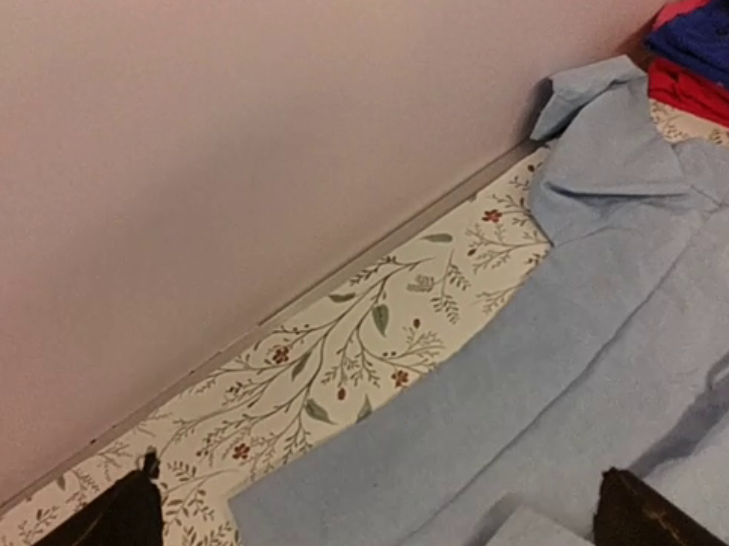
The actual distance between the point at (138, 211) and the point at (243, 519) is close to 24.3 centimetres.
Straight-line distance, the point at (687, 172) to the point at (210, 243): 46.8 centimetres.
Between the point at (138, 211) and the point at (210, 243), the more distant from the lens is the point at (210, 243).
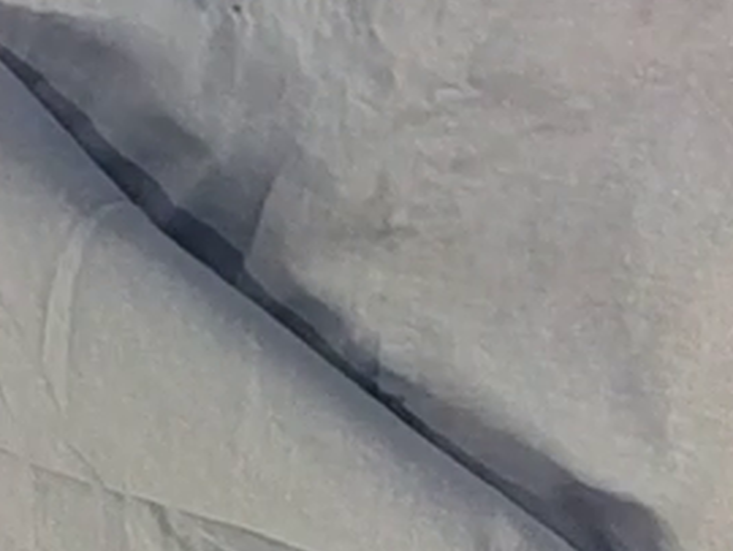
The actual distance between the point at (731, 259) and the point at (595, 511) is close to 6.0 centimetres.
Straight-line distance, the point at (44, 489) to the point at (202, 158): 11.8 centimetres.
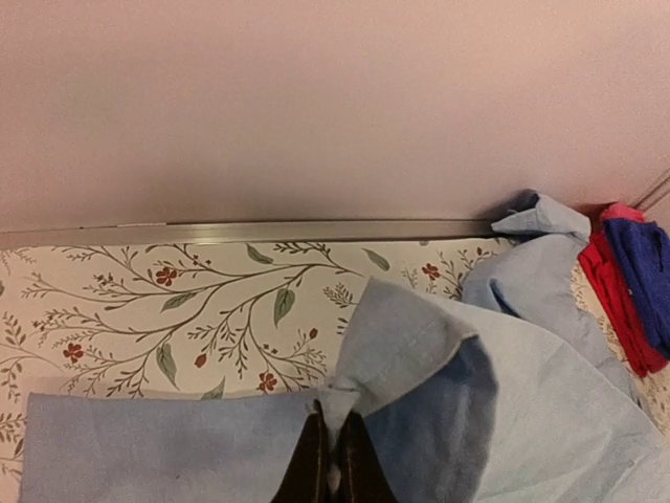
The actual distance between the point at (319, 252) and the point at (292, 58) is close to 16.8 centimetres.
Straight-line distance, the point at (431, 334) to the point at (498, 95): 22.4 centimetres.
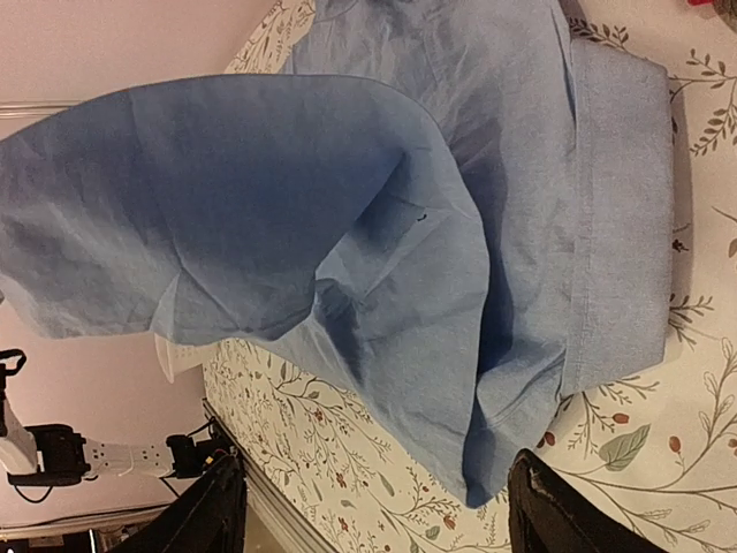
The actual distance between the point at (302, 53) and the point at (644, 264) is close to 39.2 centimetres.
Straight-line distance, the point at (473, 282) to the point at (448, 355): 4.1 centimetres.
